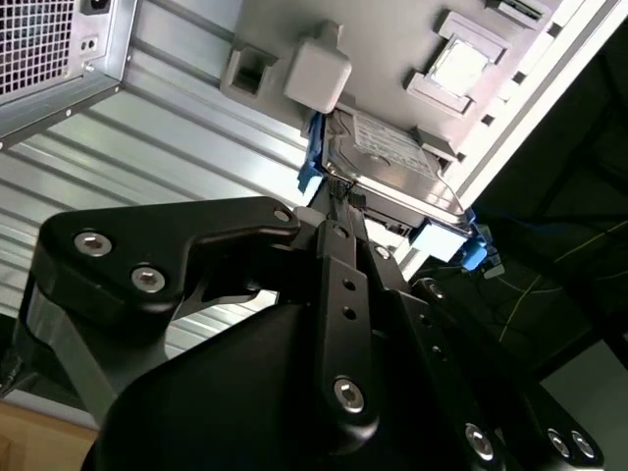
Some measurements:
Estimate the camera's range to pixel (x=453, y=73). Roughly is fine.
I'd estimate 30 cm.

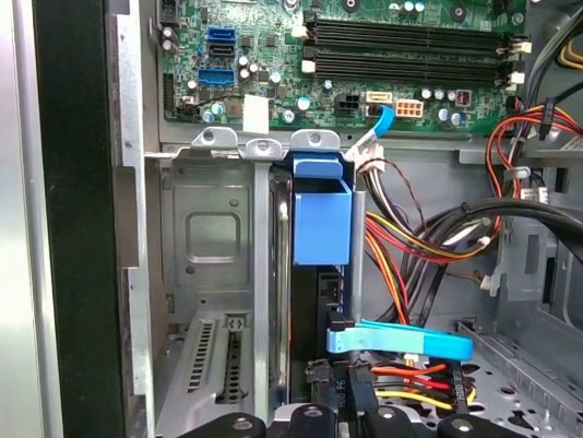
Estimate the camera's range to pixel (x=183, y=85). Roughly is fine.
I'd estimate 28 cm.

